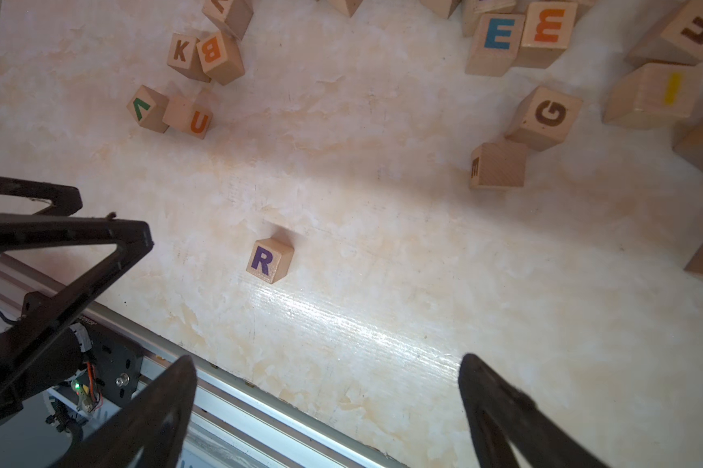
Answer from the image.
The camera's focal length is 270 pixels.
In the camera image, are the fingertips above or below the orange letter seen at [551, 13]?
below
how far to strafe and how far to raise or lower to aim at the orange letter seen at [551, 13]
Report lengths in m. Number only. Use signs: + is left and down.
(-0.158, -0.123)
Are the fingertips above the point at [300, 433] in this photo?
yes
